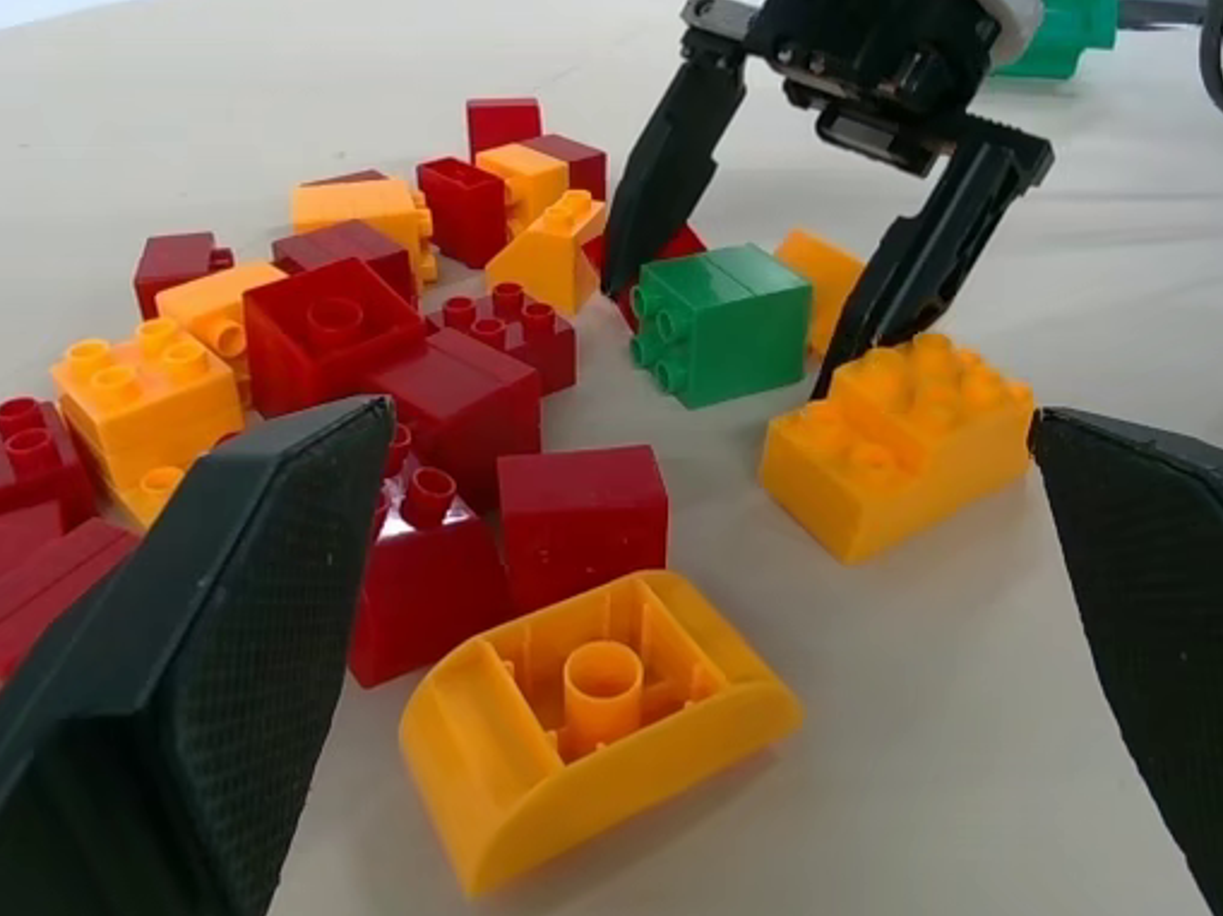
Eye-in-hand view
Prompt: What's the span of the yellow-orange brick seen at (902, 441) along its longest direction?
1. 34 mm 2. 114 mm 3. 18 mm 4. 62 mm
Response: 4

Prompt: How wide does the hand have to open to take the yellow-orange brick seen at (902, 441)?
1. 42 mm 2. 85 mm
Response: 1

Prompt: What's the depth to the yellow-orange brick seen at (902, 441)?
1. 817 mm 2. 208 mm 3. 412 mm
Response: 2

